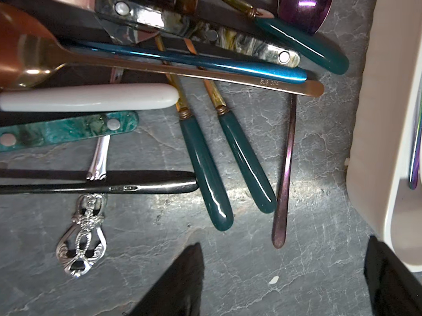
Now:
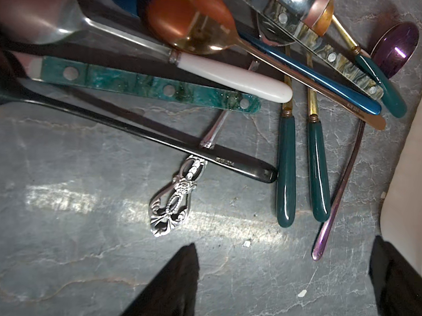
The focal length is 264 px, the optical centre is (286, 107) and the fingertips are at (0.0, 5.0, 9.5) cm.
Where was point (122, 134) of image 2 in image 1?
out of view
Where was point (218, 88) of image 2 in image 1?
[71, 117]
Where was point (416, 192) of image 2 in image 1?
[371, 159]
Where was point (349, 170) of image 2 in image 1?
[290, 150]
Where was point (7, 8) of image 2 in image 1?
out of view
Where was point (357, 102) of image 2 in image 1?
[274, 75]
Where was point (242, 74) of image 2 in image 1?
[95, 92]
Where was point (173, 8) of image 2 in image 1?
out of view
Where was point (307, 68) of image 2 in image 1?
[187, 57]
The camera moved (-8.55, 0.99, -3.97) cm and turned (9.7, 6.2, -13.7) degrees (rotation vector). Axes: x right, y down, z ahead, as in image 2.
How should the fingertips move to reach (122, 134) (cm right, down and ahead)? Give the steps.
Match in image 1: out of view, so can't triangulate
Depth ≈ 15.9 cm
Right of the camera = (x - centre x) · depth / focal length = (122 - 286) · 15.9 / 264 = -9.9 cm
Down from the camera = (y - centre y) · depth / focal length = (134 - 107) · 15.9 / 264 = 1.6 cm
Offset = (right, down, depth) - fingertips = (-9.9, 1.6, 15.9) - (0.0, 5.0, 9.5) = (-9.9, -3.4, 6.4) cm
Between the fingers? no
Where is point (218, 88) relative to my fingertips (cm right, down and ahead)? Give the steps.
Match in image 1: (71, 117)
Lens distortion: small
Corrected for the turn = (71, 117) rotated by (-9.7, -6.2, 13.7) degrees = (16, 104)
Shift in x = 16 - 218 = -202 px
Pixels from centre = 16 - 286 = -270 px
Depth = (focal length · move right - pixels from centre · move ahead) / shift = (264 · (-8.55) - (-270) · (-3.97)) / (-202) = (-2257.2 - 1071.9) / (-202) = -3329.1 / (-202) = 16.5 cm
Right of the camera = (x - centre x) · depth / focal length = (218 - 286) · 16.5 / 264 = -4.2 cm
Down from the camera = (y - centre y) · depth / focal length = (88 - 107) · 16.5 / 264 = -1.2 cm
Offset = (right, down, depth) - fingertips = (-4.2, -1.2, 16.5) - (0.0, 5.0, 9.5) = (-4.2, -6.2, 7.0) cm
Between the fingers? no
